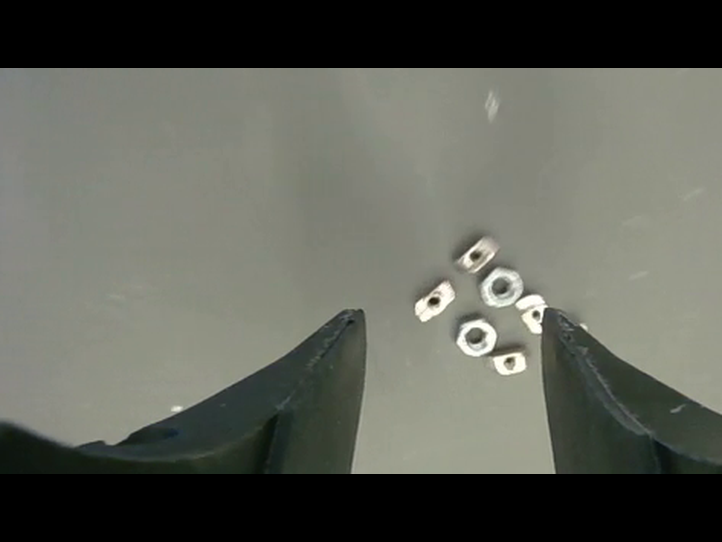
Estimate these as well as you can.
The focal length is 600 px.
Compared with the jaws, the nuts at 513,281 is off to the right.
